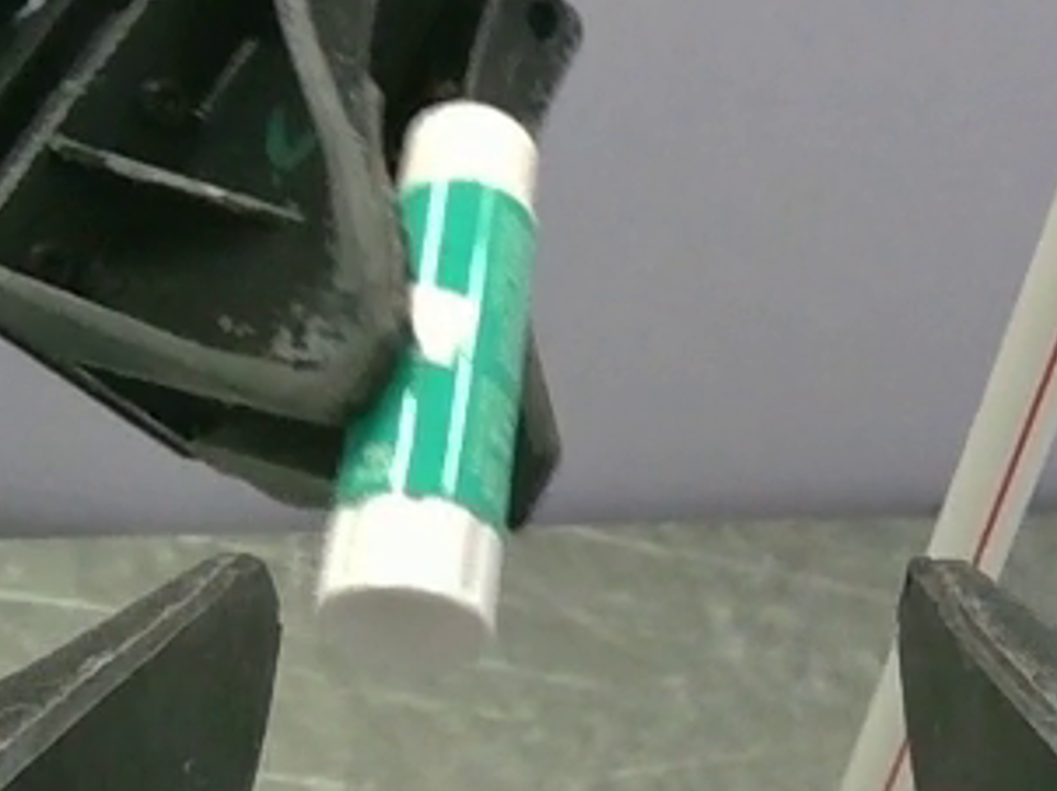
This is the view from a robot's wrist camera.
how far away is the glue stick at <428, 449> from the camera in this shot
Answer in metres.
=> 0.170
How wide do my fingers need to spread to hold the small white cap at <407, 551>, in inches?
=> 0.7
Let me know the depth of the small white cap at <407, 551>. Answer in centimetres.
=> 16.2
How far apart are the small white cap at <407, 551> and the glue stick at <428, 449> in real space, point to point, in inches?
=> 0.5
